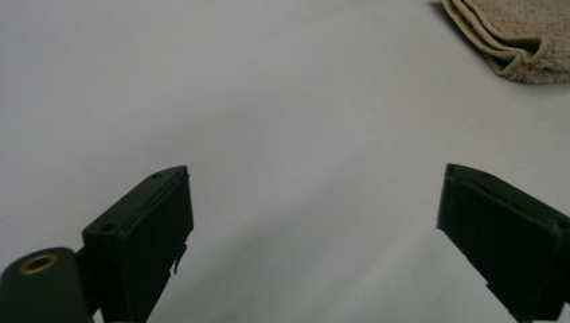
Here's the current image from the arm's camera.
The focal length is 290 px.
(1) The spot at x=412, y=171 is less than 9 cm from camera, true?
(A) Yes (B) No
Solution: B
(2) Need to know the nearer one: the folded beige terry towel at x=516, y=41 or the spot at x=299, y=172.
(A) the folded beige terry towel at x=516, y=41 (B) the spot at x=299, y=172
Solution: B
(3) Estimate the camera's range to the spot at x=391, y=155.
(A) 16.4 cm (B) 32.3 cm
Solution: A
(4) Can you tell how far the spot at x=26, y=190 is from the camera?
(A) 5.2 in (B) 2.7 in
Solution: A
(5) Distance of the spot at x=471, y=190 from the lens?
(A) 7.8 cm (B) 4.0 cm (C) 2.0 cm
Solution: A
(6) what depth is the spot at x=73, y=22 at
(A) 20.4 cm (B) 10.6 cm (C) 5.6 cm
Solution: A
